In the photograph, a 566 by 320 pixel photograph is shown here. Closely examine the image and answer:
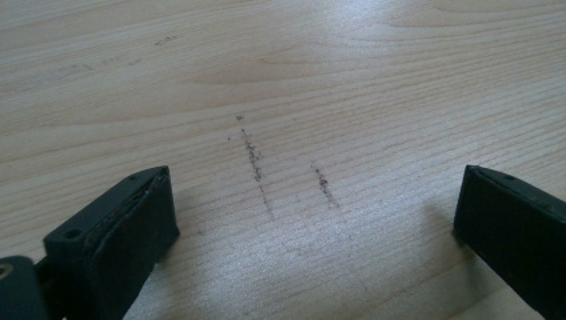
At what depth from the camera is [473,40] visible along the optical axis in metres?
0.133

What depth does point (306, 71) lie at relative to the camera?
0.126 m

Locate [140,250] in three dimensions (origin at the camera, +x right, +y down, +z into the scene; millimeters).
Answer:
(-34, 21, 68)

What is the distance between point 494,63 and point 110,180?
0.545ft

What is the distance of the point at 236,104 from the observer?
11.9cm

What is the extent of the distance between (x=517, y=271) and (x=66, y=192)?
13.8 centimetres

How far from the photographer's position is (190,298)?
87mm

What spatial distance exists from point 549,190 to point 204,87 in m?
0.135

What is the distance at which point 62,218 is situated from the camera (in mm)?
99

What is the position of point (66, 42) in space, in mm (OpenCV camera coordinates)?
(-103, -56, 136)

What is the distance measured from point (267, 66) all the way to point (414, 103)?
0.064 m

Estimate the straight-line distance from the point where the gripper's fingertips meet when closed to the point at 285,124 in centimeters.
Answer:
2.3

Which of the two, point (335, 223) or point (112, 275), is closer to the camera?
point (112, 275)

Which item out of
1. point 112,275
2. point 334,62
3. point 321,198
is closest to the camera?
point 112,275

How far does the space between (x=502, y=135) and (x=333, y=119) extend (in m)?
0.065

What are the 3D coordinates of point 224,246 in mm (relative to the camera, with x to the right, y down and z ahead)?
(-19, 28, 94)

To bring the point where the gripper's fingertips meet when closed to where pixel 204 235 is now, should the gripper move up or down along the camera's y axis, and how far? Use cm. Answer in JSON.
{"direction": "down", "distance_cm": 1.7}

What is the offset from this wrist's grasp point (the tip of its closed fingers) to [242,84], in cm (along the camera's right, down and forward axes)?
(-2.7, -4.0, 1.0)

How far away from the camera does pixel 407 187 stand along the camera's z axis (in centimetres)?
10.2

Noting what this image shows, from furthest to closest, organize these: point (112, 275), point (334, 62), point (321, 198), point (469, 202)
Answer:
point (334, 62)
point (321, 198)
point (469, 202)
point (112, 275)

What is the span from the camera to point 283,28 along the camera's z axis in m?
0.139

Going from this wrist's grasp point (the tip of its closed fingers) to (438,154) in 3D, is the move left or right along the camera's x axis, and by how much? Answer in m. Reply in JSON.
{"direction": "right", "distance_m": 0.048}

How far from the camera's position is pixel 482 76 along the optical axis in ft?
0.407

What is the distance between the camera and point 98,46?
0.135m

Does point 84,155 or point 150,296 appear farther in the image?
point 84,155

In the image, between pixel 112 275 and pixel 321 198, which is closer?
pixel 112 275

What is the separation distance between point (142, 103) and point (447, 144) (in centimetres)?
12.3
